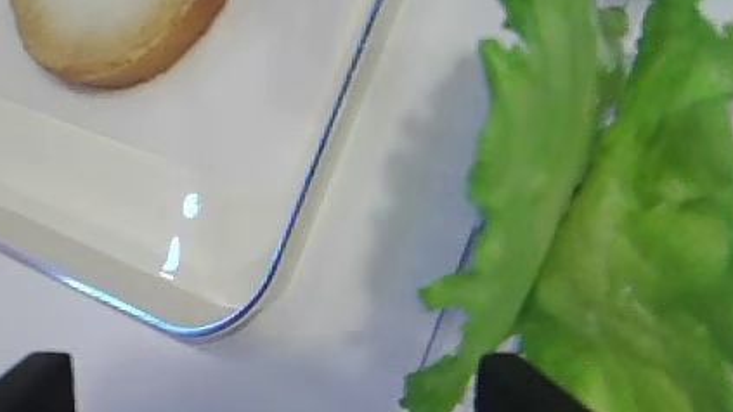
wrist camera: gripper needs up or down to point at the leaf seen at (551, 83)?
up
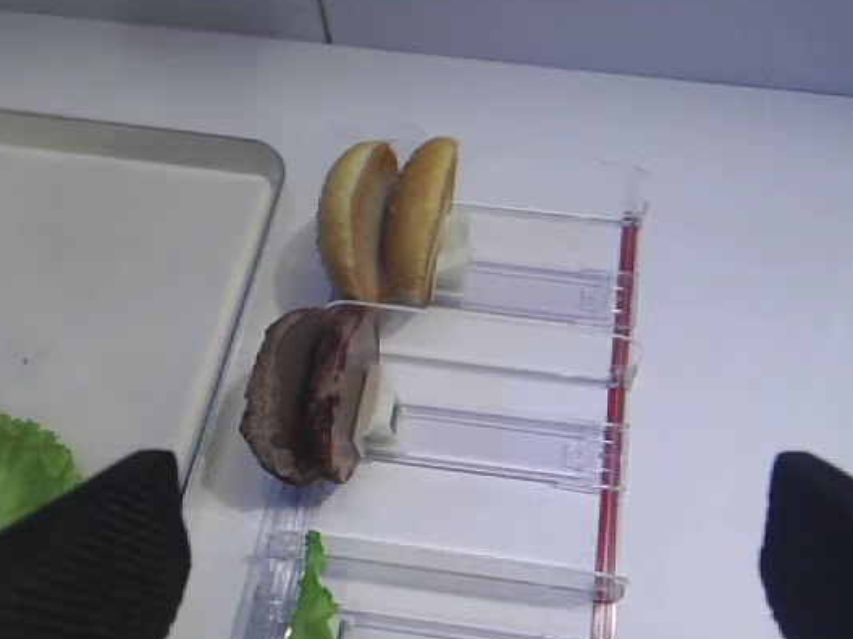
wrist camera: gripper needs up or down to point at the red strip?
down
